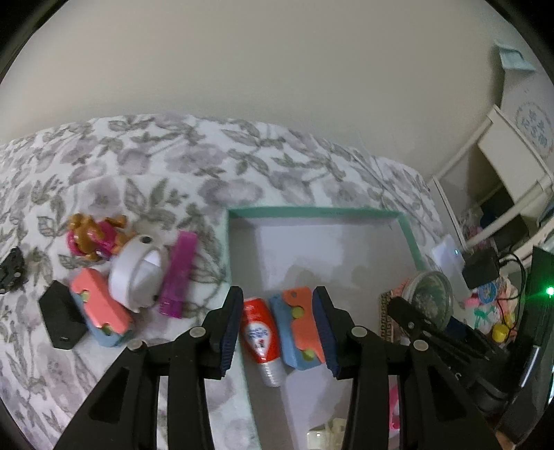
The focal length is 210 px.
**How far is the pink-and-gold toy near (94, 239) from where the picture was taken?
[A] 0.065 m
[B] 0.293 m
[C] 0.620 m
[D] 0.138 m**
D

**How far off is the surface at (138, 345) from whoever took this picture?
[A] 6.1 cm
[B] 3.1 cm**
A

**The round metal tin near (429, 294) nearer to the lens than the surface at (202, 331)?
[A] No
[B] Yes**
A

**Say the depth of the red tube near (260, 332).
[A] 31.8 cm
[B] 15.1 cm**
B

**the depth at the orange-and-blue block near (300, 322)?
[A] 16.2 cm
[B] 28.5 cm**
A

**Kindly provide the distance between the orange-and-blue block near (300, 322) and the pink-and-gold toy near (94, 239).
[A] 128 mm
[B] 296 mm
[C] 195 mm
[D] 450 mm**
C

